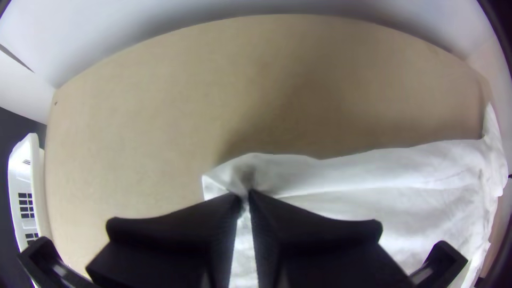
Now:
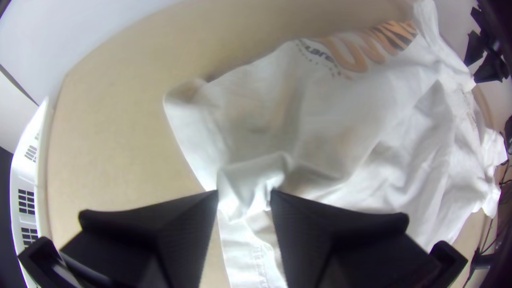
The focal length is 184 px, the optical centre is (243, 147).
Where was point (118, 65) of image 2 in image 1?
[134, 192]
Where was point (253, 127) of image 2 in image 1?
out of view
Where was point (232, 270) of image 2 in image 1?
out of view
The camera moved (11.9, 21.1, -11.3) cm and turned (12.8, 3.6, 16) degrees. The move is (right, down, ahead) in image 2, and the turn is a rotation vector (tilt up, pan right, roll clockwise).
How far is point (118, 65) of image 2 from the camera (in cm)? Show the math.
In image 1: (134, 192)
Lens distortion: too large to triangulate
Depth by eye ≈ 21.8 cm
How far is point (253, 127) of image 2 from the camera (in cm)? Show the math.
In image 1: out of view, so can't triangulate
Depth by eye ≈ 14.8 cm
